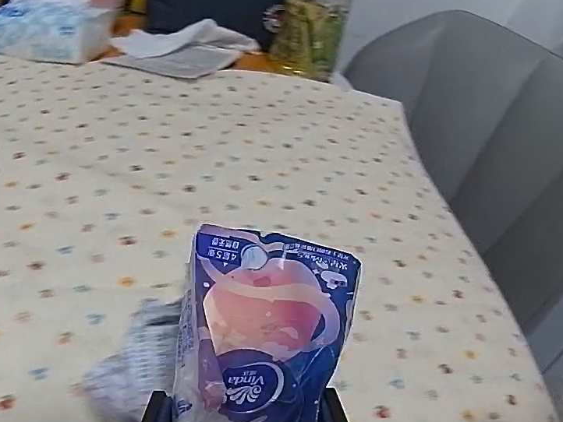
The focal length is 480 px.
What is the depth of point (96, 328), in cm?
22.8
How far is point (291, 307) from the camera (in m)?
0.13
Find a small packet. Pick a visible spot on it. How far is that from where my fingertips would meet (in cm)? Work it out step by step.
Where the fingertips would meet: pixel (239, 407), depth ≈ 13.1 cm
Small packet: pixel (269, 302), depth ≈ 12.9 cm
Ahead = object depth − fingertip depth = 12.9 − 13.1 = -0.2 cm
Right of the fingertips ≈ 0.8 cm
Down from the fingertips ≈ -3.0 cm
Straight-line distance = √(ahead² + right² + down²) = √((-0.2)² + 0.8² + (-3.0)²) = 3.1 cm
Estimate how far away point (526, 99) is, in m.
0.58
